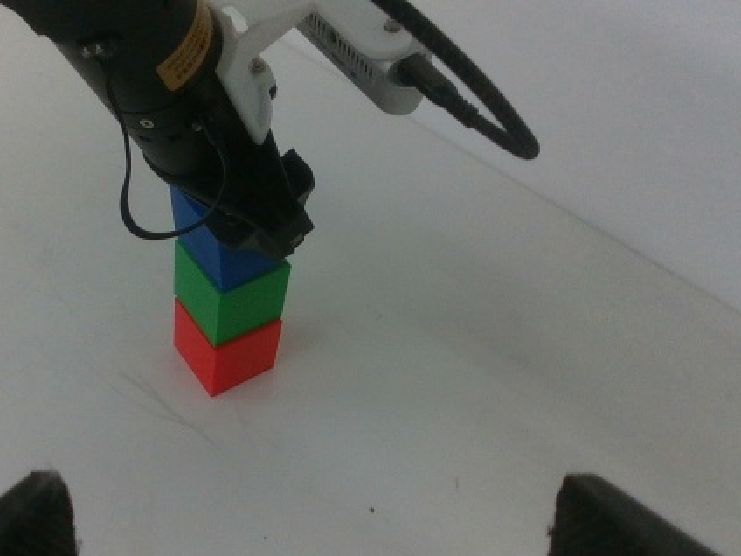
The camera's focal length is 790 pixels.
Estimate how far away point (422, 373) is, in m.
0.568
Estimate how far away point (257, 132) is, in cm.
33.8
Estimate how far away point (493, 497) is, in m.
0.513
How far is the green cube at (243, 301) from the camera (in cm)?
48.6
